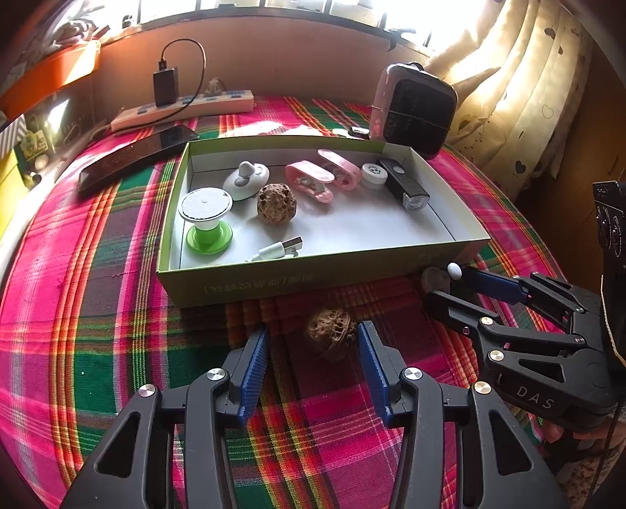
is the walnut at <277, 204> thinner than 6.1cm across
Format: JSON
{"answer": true}
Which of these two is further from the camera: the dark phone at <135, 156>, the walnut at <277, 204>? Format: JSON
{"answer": "dark phone"}
